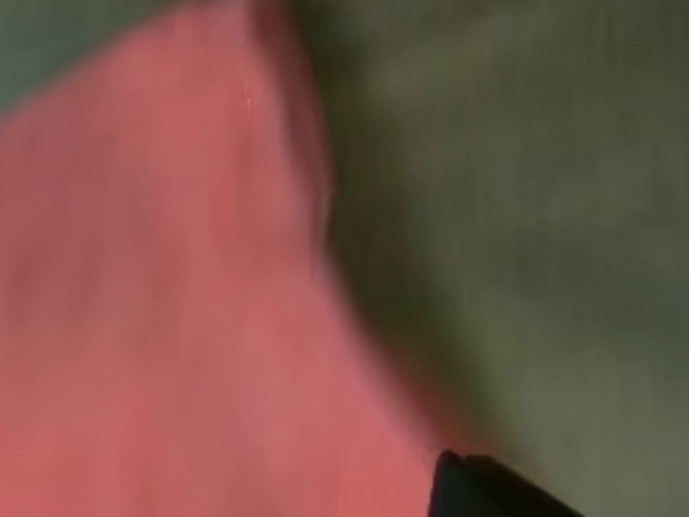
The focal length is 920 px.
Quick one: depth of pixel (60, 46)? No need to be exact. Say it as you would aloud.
One hundred sixty-seven millimetres.
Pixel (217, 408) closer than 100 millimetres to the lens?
No.
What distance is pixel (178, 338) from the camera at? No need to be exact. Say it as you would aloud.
One hundred seventy-three millimetres.
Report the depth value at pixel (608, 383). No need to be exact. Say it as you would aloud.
One hundred sixty-eight millimetres.
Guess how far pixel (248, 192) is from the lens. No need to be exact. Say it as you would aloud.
One hundred sixty-eight millimetres.
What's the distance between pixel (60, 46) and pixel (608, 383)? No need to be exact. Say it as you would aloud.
One hundred fourteen millimetres.
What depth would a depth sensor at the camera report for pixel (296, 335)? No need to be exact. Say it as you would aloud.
One hundred seventy-one millimetres.
